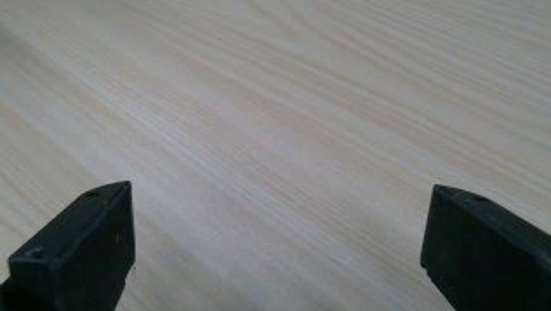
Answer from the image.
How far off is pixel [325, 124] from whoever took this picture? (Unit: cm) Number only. 17.8
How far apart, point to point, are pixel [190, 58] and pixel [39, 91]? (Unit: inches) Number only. 2.9
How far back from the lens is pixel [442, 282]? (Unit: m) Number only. 0.086
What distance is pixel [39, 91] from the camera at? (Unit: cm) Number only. 16.7
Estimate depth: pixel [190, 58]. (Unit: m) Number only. 0.194
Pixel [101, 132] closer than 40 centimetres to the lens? Yes.
